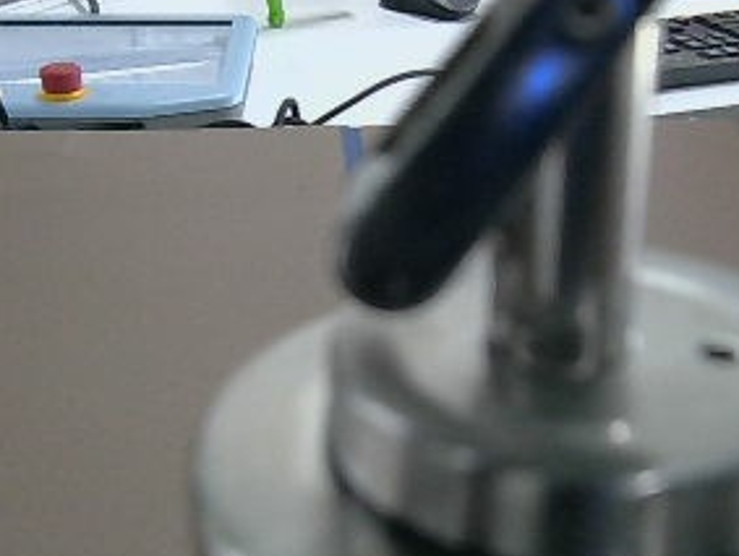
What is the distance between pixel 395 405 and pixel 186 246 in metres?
0.37

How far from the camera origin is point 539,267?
0.14m

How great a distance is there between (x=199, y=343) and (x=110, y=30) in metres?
0.65

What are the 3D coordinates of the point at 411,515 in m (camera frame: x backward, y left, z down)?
(-0.134, -0.005, 0.027)

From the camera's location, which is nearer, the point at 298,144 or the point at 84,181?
the point at 84,181

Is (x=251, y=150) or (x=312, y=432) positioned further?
(x=251, y=150)

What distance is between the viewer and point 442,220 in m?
0.12

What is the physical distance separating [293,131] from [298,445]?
0.47 metres

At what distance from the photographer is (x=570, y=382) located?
13.9cm

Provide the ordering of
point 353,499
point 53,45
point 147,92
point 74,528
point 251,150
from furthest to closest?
point 53,45 > point 147,92 > point 251,150 > point 74,528 > point 353,499

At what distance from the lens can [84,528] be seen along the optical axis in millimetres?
336

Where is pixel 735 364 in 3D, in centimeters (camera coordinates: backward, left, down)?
(-14.4, -4.4, 1.0)

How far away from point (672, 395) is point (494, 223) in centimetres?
3.1

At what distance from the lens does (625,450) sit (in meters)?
0.13

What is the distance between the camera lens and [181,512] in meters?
0.34

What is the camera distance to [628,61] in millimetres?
124

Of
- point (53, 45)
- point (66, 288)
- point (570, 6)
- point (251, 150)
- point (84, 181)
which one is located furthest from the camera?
point (53, 45)

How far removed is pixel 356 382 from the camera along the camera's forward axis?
0.14m

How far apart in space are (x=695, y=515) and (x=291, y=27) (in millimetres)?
1042

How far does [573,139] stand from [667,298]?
39 mm

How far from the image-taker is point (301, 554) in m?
0.14

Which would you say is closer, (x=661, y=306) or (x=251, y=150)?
(x=661, y=306)

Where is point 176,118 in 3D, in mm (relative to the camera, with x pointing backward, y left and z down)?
(-855, 135, -112)
